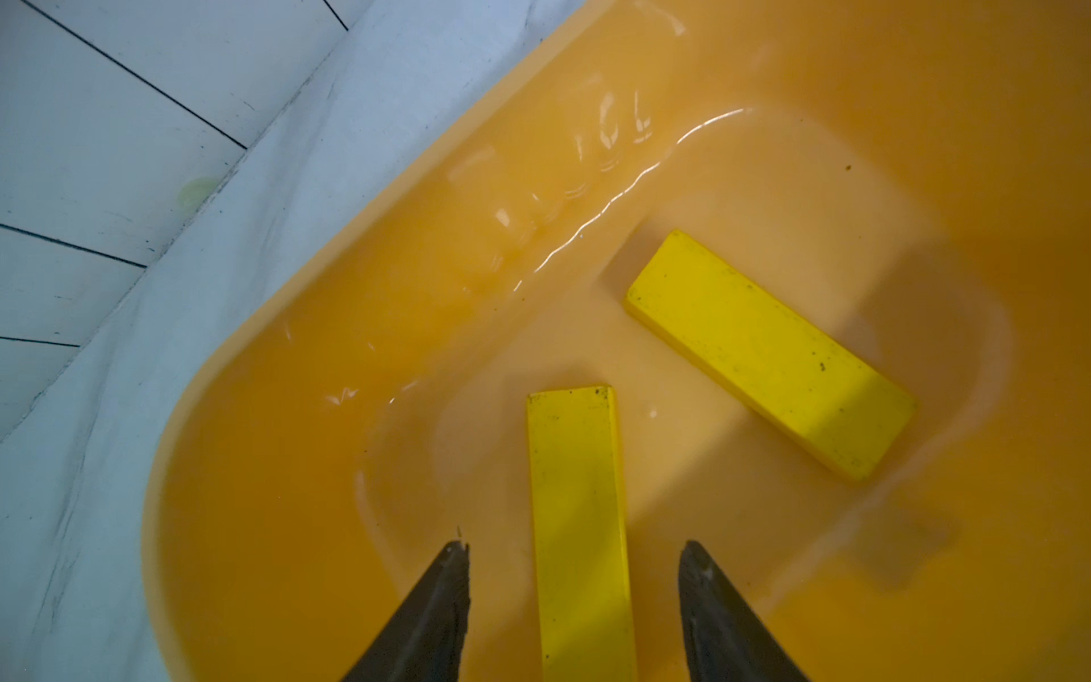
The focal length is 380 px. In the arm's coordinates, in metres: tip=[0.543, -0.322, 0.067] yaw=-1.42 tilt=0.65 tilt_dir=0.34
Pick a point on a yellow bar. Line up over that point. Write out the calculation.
Yellow bar: pixel (759, 349)
Spot straight below the gripper: (580, 514)
Offset right in the picture ≈ 0.059 m
Offset up in the picture ≈ 0.052 m
Picture right, in the arm's axes = (cos(yaw), sin(yaw)) = (cos(-1.42), sin(-1.42)) = (0.150, -0.989)
Picture up, in the arm's axes = (-sin(yaw), cos(yaw)) = (0.989, 0.150)
Move = offset right * picture right + offset up * picture up = 0.059 * (0.150, -0.989) + 0.052 * (0.989, 0.150) = (0.060, -0.051) m
Goal = tip + move = (0.543, -0.322) + (0.060, -0.051) = (0.603, -0.373) m
Length of the move = sqrt(0.060^2 + (-0.051)^2) = 0.079 m
Lined up already (within 0.02 m)? 0.079 >= 0.02, so no
